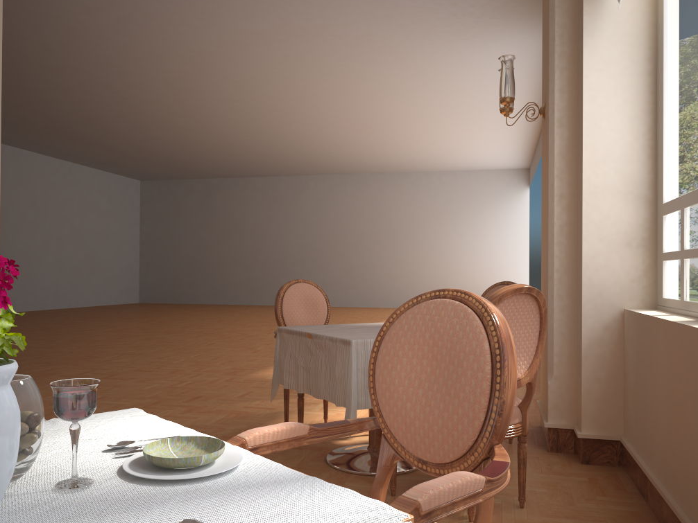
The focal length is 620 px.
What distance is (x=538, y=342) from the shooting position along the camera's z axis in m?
2.50

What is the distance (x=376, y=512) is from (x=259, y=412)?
12.1ft

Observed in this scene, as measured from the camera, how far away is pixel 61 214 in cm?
1651

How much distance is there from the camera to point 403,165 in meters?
17.1

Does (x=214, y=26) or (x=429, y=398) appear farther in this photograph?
(x=214, y=26)

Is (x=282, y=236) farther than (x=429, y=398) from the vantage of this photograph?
Yes

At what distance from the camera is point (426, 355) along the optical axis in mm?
1366

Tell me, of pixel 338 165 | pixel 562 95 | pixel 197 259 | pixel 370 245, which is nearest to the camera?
pixel 562 95

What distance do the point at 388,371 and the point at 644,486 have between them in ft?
6.06

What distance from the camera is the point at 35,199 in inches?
615

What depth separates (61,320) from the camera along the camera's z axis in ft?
40.9

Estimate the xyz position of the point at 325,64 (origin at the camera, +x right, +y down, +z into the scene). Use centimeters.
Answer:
(-34, -285, 889)

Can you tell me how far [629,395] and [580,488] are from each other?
1.71ft

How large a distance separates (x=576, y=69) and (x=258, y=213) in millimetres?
16336

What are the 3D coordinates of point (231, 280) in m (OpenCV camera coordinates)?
(-3.69, 0.59, 19.33)

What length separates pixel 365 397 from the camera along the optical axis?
106 inches

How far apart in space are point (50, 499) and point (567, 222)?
306 centimetres

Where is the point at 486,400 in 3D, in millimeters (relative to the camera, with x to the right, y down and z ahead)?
(276, 280, 1229)

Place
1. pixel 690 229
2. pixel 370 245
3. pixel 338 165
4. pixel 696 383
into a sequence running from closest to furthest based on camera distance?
pixel 696 383 < pixel 690 229 < pixel 338 165 < pixel 370 245

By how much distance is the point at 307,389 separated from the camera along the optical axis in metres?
3.02

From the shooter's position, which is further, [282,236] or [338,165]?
[282,236]

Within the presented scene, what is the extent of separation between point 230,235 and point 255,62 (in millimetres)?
10977

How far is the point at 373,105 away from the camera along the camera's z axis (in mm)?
11042
